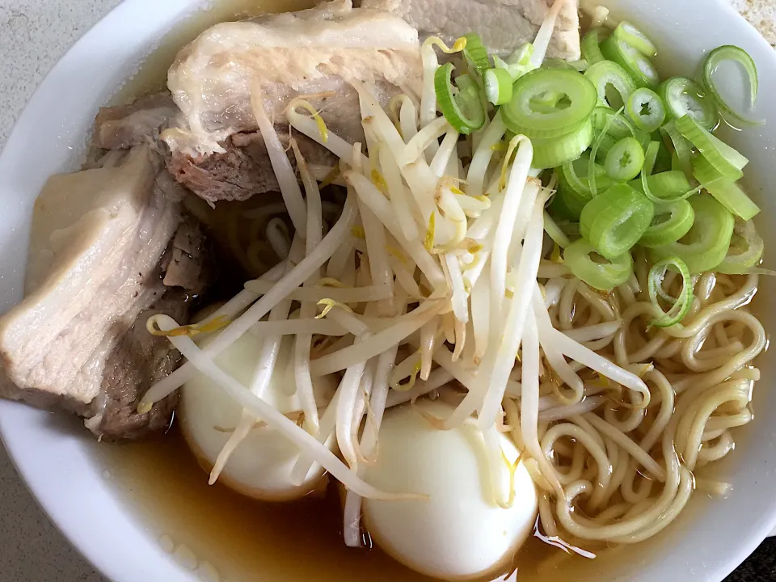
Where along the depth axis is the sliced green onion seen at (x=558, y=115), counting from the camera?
22.3 cm from the camera.

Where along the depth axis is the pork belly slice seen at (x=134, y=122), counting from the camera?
22.9 cm from the camera.

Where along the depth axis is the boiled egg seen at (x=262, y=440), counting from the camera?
22.8 cm from the camera.

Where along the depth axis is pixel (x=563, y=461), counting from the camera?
24.7 cm from the camera.

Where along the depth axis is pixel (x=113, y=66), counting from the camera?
24.0 cm from the camera.

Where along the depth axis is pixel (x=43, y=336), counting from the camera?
21.2 cm from the camera.

